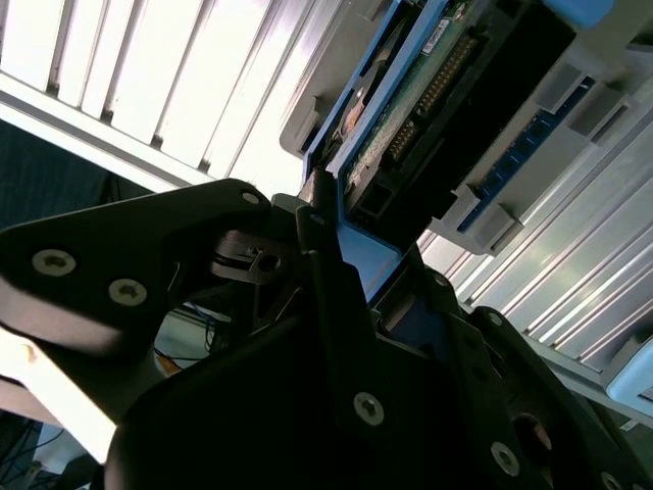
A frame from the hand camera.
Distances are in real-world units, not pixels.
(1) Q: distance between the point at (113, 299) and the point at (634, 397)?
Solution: The Euclidean distance from the point at (113, 299) to the point at (634, 397) measures 51.1 cm.
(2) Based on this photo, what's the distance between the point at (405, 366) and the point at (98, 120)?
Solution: Straight-line distance, the point at (405, 366) to the point at (98, 120): 31.6 cm.
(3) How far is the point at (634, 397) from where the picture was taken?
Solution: The point at (634, 397) has a depth from the camera of 40.8 cm.
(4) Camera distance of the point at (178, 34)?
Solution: The range from the camera to the point at (178, 34) is 27.6 cm.
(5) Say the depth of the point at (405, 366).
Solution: Measured from the camera, the point at (405, 366) is 8.8 cm away.
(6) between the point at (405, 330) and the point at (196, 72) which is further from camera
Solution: Seen from the camera, of the point at (405, 330) and the point at (196, 72) the further one is the point at (196, 72).
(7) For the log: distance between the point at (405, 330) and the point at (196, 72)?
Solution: The 3D distance between the point at (405, 330) and the point at (196, 72) comes to 25.3 cm.
